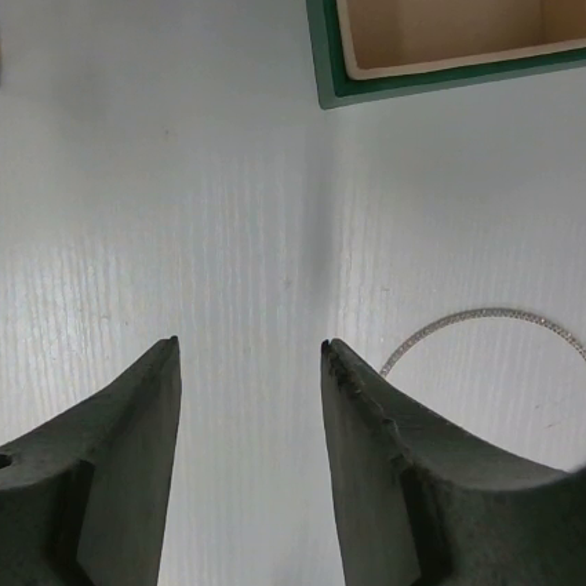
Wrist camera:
The gap between the jaw tips and the green box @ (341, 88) is about 79mm.
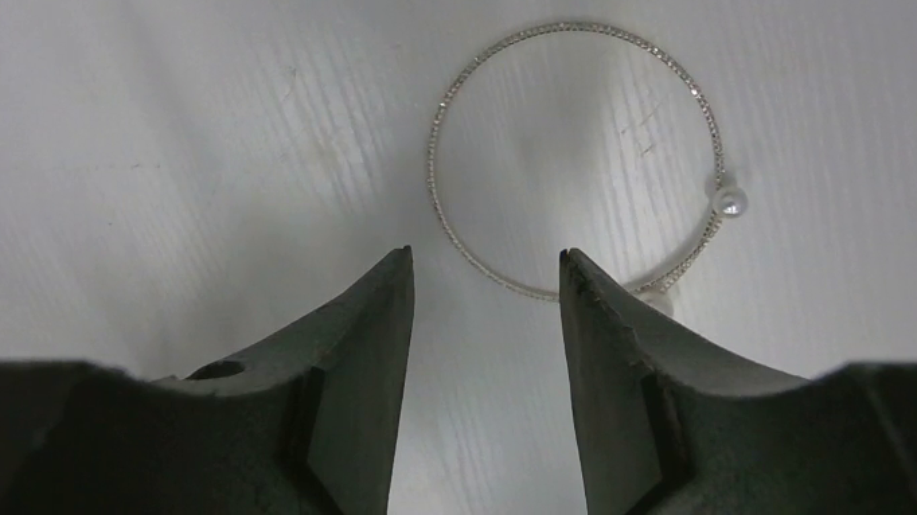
The gap between the jaw tips and the tiny round stud @ (729, 202) is about 103mm.
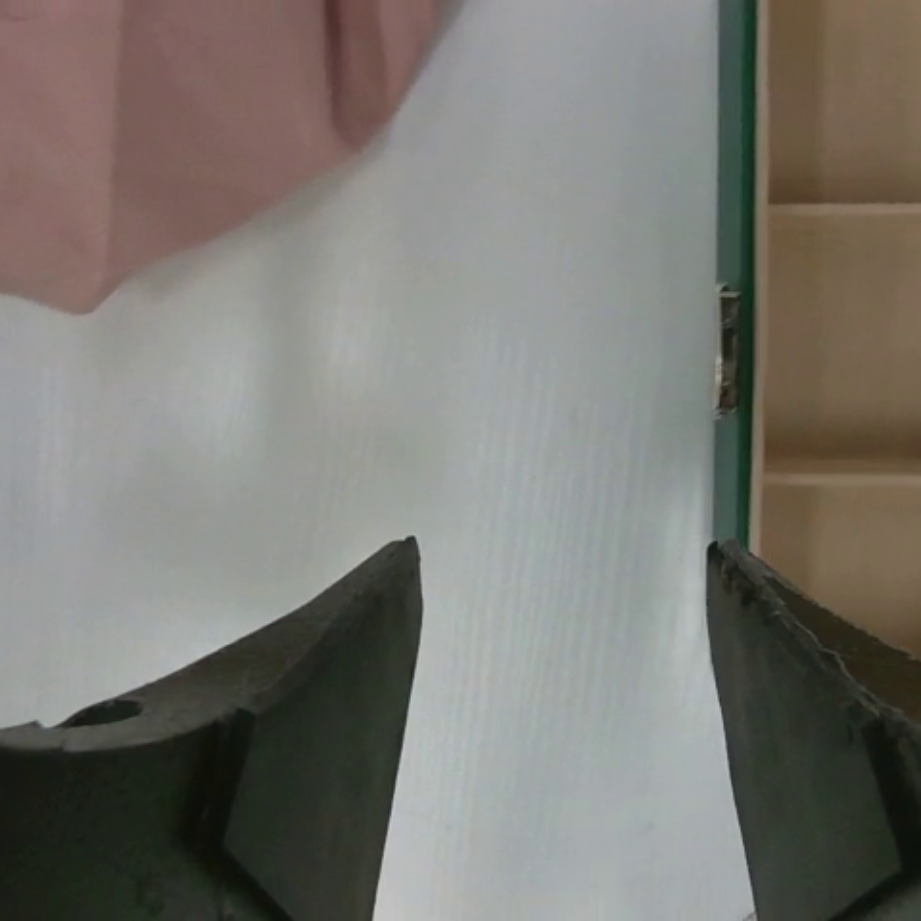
The gap between the jaw tips and the pink cloth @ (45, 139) is about 186mm.
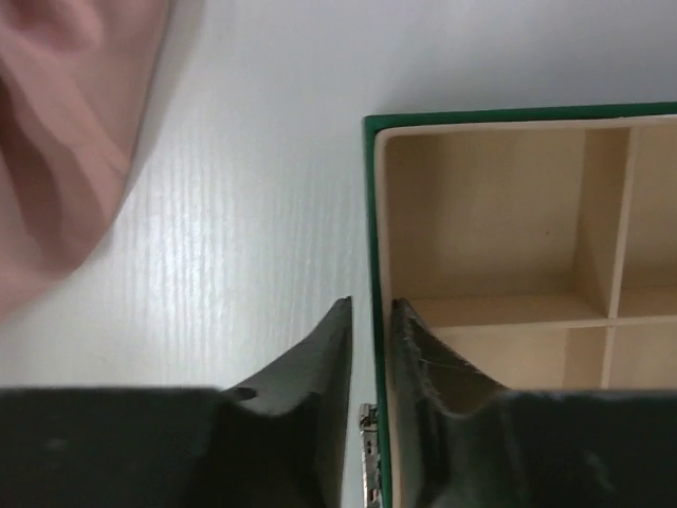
The gap between the jaw tips and the pink cloth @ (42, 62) is about 127mm.
